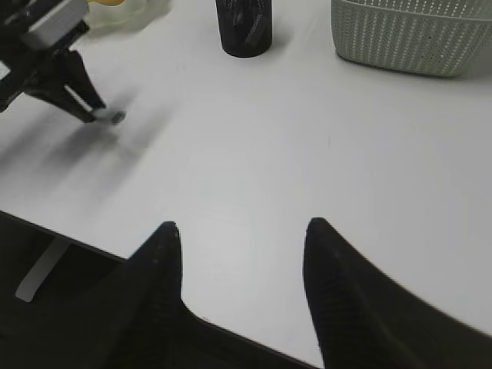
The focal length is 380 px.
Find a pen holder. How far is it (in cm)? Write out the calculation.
Location: (244, 28)
Edges: (219, 29), (271, 29)
Span in pixels = 271 − 219 = 52 px
True span ≈ 7.1 cm
Distance = focal length × true span ÷ span in pixels = 380 × 7.1 ÷ 52 = 51.9 cm
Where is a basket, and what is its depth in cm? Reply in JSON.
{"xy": [416, 34], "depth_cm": 42.7}
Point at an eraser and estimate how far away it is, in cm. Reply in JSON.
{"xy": [108, 117], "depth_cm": 47.8}
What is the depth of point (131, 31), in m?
0.587
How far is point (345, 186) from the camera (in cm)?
38.7
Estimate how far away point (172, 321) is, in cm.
10.8
